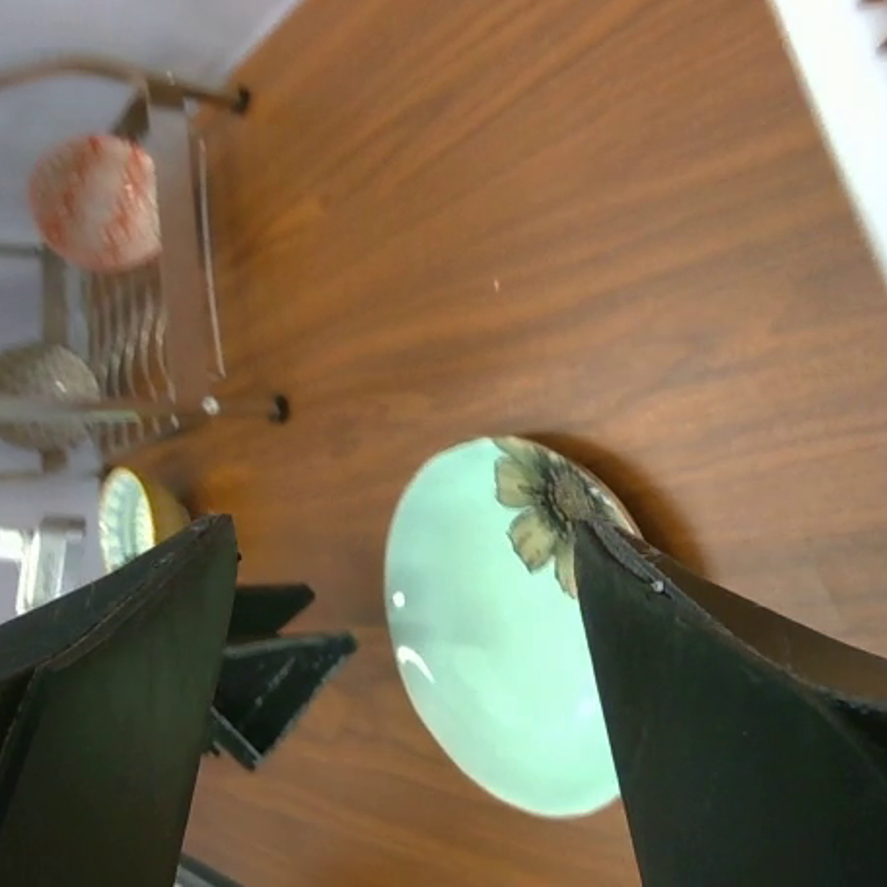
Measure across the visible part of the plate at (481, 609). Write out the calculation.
Physical size ≈ 19.7 cm
Edge pixels: (492, 794), (519, 437)
Size in pixels = sqrt((519 - 492)^2 + (794 - 437)^2) = 358 px
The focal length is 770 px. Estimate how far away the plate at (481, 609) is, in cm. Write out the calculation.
Depth = focal length * physical size / size in pixels = 770 * 19.7 / 358 = 42.4 cm
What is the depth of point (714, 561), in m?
0.341
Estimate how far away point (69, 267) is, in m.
0.883
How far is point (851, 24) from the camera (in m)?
0.159
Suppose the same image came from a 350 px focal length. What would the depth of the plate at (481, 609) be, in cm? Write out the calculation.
Depth = focal length * physical size / size in pixels = 350 * 19.7 / 358 = 19.3 cm
